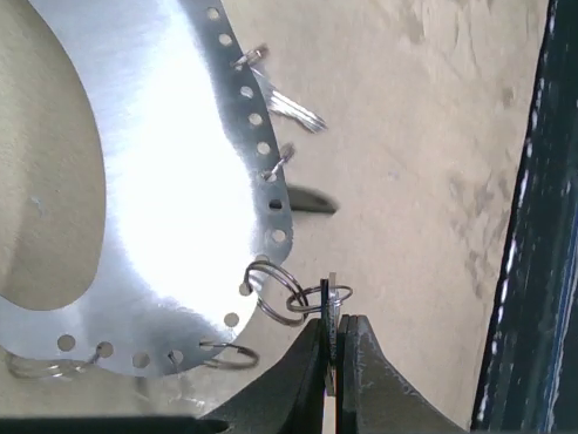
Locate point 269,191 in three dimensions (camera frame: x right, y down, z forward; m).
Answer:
(-0.007, -0.010, 0.203)

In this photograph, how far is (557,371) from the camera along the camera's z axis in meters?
0.306

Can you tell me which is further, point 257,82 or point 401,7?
point 401,7

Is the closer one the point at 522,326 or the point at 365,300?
the point at 365,300

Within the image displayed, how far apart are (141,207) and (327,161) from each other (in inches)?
3.35

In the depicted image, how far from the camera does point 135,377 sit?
18.6cm

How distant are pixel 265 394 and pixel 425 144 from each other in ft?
0.670

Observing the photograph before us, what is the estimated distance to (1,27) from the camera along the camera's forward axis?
0.586 feet

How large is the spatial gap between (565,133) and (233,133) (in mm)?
243

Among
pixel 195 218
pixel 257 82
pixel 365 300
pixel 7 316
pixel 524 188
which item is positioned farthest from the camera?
pixel 524 188

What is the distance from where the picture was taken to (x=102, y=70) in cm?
18.9

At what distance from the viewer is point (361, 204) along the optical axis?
0.799 feet

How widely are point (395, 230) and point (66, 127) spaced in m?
0.151

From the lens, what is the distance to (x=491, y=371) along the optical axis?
0.928 ft

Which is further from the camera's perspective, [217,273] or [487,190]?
[487,190]

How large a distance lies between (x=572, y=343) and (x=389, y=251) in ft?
0.561

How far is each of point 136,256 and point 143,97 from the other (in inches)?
2.25

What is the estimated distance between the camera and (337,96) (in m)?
0.239

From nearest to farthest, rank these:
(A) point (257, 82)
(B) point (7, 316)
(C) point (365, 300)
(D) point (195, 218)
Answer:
(B) point (7, 316) → (D) point (195, 218) → (A) point (257, 82) → (C) point (365, 300)

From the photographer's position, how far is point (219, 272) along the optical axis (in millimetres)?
199

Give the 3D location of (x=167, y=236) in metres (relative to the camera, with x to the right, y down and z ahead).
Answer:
(-0.044, 0.007, 0.196)

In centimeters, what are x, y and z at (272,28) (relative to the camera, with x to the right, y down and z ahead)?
(-0.6, -8.1, 22.4)

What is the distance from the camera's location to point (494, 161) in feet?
0.955
